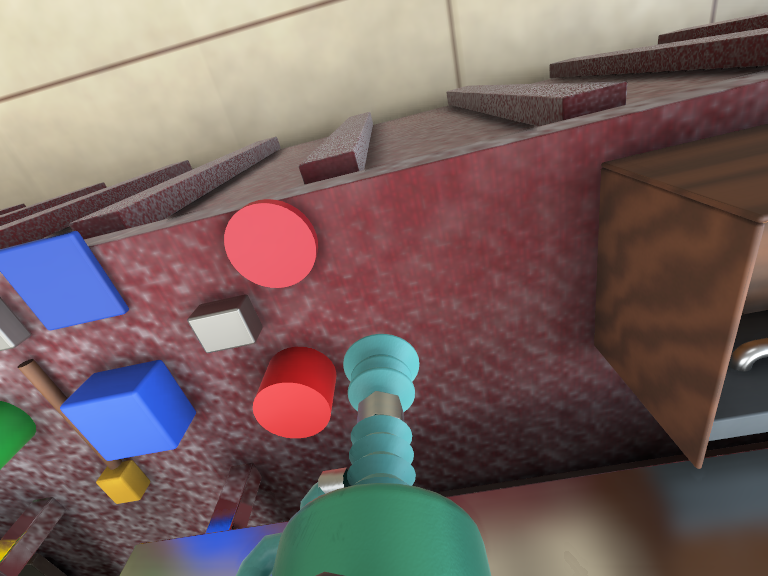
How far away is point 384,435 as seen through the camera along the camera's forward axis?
88mm

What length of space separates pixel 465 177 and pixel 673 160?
5.56 inches

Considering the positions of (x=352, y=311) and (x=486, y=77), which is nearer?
(x=352, y=311)

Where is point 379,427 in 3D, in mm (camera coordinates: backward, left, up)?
(-92, 1, -35)

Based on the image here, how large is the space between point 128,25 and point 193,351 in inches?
36.69

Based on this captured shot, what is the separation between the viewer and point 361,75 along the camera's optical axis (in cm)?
92.2

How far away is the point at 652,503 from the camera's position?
0.29 metres

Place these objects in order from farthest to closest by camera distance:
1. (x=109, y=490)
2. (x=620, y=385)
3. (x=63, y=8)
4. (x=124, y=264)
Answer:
(x=63, y=8)
(x=109, y=490)
(x=620, y=385)
(x=124, y=264)

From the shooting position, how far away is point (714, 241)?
198 mm

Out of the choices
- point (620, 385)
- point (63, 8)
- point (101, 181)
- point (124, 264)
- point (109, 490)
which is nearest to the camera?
point (124, 264)

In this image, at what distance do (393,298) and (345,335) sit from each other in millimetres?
63

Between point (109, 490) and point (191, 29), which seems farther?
point (191, 29)

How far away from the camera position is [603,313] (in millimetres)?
341

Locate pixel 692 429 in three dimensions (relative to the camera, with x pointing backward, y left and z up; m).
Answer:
(-0.249, -0.207, -0.095)

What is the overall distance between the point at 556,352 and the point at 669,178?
201 mm

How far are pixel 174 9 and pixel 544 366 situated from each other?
3.544ft

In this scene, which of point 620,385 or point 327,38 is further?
point 327,38

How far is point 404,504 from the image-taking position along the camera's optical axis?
0.06 metres

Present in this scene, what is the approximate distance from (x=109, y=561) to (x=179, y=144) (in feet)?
3.01

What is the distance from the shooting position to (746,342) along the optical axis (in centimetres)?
29.0

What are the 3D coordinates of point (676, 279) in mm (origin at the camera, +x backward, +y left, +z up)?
(-234, -184, 5)

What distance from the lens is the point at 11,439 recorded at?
396mm

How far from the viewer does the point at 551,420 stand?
0.43m
